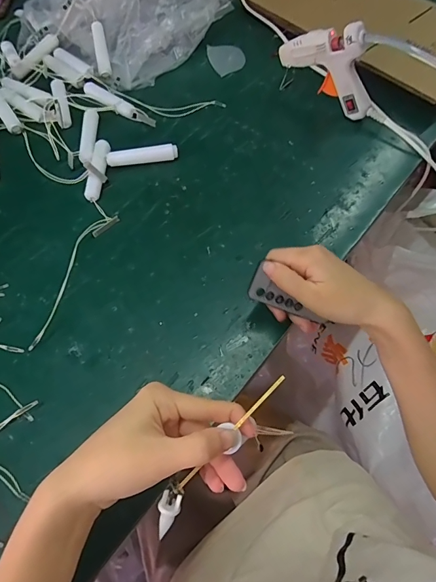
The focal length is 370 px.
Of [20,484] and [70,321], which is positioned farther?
[70,321]

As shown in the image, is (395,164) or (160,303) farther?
(395,164)

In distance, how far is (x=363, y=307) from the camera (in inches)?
12.30

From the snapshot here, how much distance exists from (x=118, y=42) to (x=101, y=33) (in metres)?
0.036

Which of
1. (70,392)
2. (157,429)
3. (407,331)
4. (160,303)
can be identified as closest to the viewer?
(157,429)

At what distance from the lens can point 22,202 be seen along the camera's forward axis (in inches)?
18.65

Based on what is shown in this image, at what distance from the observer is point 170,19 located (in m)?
0.574

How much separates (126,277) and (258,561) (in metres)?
0.359

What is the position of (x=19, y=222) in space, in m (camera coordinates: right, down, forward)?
(-0.243, -0.084, 0.458)

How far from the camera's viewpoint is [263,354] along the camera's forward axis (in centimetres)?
36.8

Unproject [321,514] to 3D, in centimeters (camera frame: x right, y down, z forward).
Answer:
(12.9, 27.8, 46.4)

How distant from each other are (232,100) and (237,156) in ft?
0.371

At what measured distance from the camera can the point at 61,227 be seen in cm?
45.3

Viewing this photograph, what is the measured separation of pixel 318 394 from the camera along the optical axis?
0.802 meters

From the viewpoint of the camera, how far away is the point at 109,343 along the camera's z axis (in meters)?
0.378

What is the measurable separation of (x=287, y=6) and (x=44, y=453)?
2.654ft

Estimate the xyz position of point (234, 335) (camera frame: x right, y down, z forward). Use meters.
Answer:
(0.016, 0.045, 0.378)

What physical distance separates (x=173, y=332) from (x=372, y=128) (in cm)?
39.6

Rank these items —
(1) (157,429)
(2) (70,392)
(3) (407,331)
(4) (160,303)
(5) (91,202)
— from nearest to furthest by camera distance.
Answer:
(1) (157,429)
(3) (407,331)
(2) (70,392)
(4) (160,303)
(5) (91,202)

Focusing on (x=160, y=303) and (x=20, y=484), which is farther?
(x=160, y=303)

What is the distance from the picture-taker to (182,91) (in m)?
0.562

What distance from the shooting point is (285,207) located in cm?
45.4

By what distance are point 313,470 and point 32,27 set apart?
0.802m
